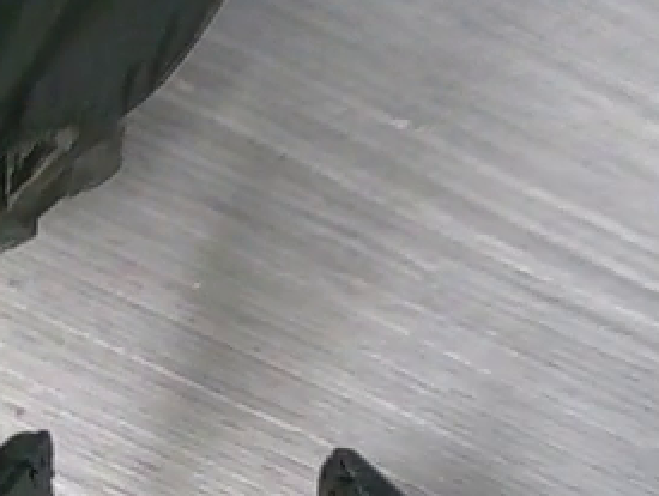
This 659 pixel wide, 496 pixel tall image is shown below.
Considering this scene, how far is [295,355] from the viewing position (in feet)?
0.810

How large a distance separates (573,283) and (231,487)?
10.5 cm

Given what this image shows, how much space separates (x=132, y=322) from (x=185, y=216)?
0.031 m

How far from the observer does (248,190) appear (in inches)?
9.66

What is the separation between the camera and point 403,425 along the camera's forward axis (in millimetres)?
251

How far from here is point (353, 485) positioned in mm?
121

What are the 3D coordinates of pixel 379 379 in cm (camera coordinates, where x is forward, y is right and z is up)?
(25.0, 1.3, -3.5)

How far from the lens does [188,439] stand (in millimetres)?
242

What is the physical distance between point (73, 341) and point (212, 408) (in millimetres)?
41

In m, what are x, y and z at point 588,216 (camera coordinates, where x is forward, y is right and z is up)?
(0.260, 0.067, 0.007)

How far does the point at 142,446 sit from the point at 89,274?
0.047 meters

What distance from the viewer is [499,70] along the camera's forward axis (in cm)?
25.6

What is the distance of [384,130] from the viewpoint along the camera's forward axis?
0.251 metres

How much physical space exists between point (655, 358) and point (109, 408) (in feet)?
0.480

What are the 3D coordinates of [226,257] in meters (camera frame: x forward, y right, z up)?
(0.244, -0.027, -0.003)

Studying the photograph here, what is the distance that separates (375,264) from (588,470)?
8.1 centimetres

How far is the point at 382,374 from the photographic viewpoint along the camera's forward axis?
0.822 feet

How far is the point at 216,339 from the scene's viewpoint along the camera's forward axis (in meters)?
0.244
